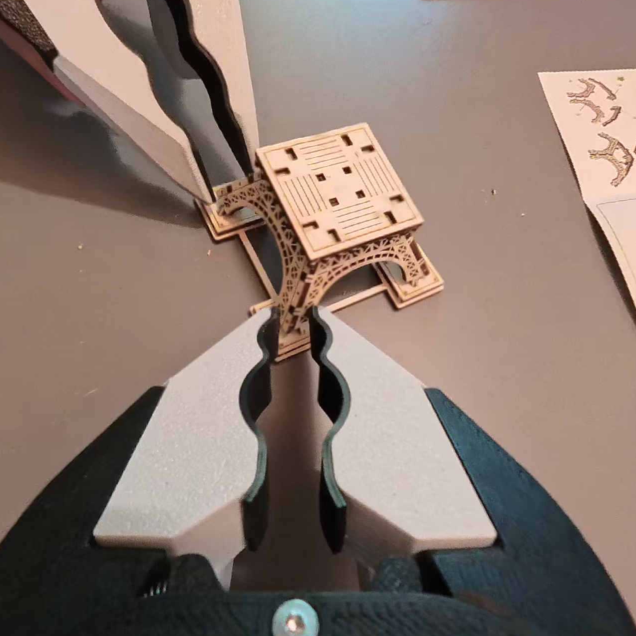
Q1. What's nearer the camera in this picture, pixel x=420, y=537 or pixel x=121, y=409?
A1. pixel x=420, y=537

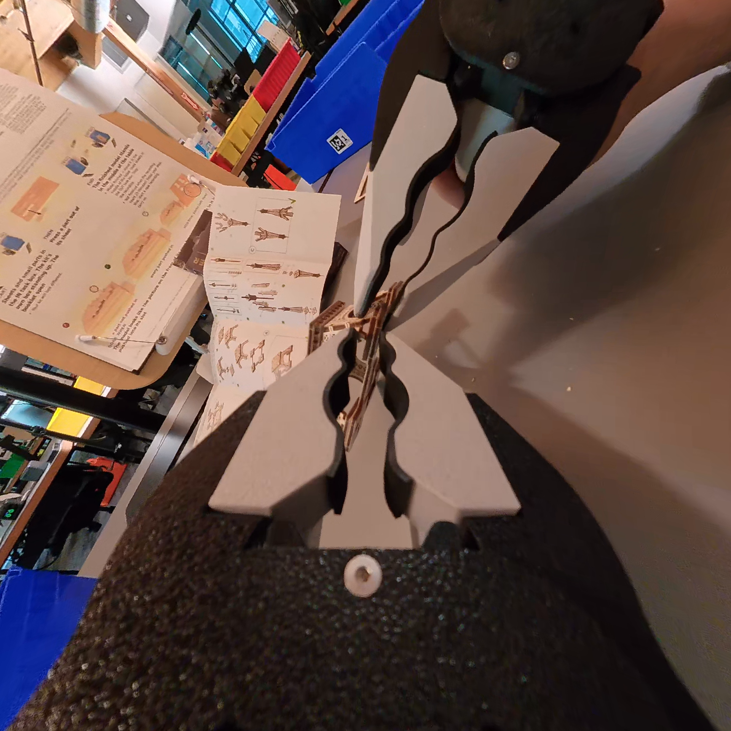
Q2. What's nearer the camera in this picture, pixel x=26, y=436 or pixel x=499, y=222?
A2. pixel x=499, y=222

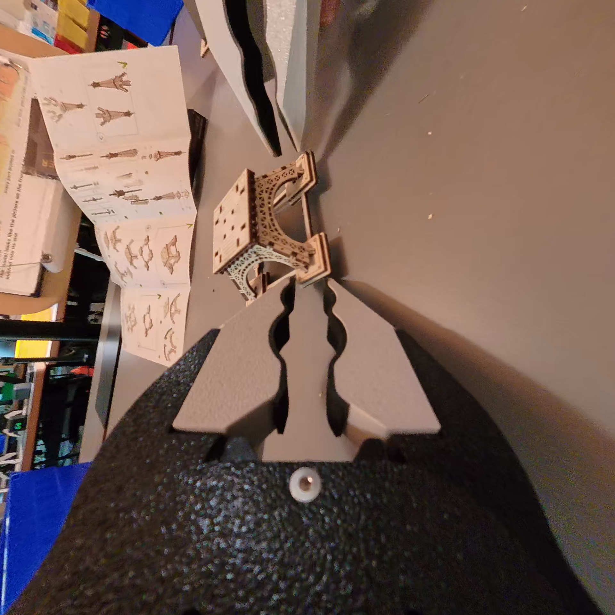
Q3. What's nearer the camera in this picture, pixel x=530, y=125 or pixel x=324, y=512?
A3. pixel x=324, y=512

